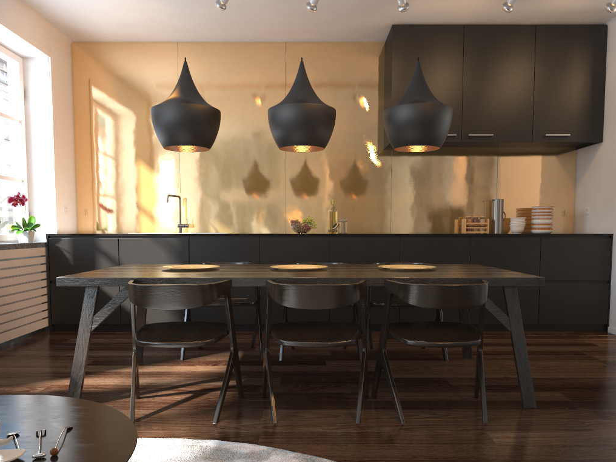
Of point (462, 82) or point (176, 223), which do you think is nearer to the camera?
point (462, 82)

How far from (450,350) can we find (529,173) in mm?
2382

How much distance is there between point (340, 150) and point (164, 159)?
5.86 ft

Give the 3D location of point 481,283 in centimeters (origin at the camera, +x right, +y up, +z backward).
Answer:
(88, -27, -271)

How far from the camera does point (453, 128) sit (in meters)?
5.02

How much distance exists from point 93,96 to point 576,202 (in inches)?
196

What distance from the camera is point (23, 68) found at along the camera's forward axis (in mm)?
5017

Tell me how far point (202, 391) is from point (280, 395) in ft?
1.49

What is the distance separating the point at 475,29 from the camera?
502cm

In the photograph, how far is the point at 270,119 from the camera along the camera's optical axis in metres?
3.23

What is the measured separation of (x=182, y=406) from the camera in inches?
108

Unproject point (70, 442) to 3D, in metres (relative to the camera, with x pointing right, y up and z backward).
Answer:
(-0.50, -0.44, -1.10)

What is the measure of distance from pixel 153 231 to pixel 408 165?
2.69 metres

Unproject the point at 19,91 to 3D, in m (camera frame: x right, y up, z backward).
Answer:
(-2.60, 1.25, -4.93)

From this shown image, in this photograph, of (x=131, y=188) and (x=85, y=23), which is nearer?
(x=85, y=23)

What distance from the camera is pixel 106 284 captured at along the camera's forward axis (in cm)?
273

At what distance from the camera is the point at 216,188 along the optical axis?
5.49 m

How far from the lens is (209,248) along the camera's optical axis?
4.79 meters

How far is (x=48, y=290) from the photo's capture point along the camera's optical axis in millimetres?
4789

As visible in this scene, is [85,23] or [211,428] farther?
[85,23]

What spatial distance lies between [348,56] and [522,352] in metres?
3.68

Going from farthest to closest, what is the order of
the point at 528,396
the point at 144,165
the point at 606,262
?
the point at 144,165
the point at 606,262
the point at 528,396

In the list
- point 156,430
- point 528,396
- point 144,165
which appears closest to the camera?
point 156,430
